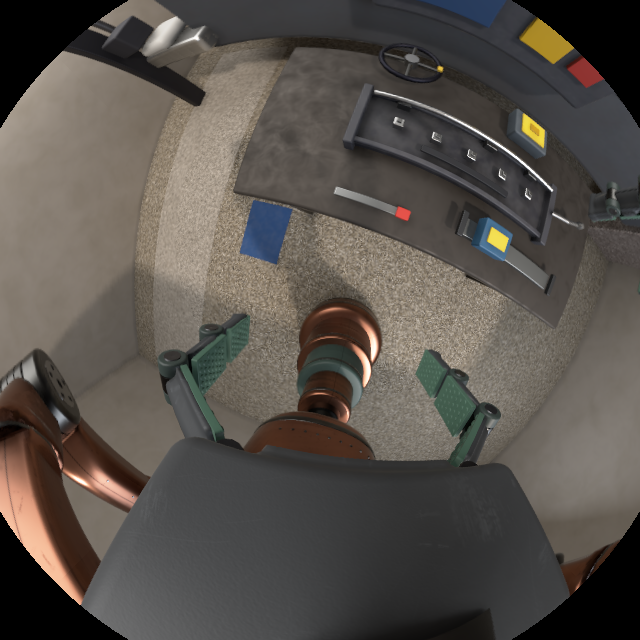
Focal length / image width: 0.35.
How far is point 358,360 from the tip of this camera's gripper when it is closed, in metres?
0.871

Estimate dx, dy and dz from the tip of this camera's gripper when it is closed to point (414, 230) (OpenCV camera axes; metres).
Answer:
(0.230, -0.251, 0.344)

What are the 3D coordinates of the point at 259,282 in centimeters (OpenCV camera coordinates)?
(-41.6, -25.8, 149.5)

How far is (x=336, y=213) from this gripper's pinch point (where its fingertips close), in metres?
0.471

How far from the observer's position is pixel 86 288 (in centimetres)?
115.0

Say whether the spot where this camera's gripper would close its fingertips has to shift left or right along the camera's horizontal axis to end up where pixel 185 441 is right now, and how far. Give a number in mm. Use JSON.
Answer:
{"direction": "left", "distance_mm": 43}

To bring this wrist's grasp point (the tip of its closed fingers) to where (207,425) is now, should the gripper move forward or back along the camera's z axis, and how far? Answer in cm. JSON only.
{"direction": "back", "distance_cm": 10.7}

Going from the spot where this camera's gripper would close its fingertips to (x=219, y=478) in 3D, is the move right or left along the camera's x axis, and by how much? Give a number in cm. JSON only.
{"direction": "left", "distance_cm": 3.2}

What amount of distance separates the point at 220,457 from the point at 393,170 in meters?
0.631

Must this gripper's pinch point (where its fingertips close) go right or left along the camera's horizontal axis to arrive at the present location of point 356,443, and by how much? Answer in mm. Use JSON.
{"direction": "right", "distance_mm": 79}

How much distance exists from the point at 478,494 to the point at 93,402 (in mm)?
2612

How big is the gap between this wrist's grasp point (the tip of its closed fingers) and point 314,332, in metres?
0.998

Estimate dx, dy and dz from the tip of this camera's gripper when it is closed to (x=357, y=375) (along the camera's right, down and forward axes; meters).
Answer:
(0.140, 0.207, 0.727)

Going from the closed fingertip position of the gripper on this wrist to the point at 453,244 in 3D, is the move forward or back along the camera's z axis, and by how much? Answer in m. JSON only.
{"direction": "forward", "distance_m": 0.333}

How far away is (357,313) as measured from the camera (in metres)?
1.249

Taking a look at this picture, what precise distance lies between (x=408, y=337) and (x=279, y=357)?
0.952 meters

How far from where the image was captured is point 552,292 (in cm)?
46.0

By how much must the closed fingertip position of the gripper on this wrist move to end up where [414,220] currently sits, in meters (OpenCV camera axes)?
(0.229, -0.276, 0.335)

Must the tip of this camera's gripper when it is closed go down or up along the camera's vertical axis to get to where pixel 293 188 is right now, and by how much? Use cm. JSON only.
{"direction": "up", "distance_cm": 37.2}

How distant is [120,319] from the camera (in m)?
1.667
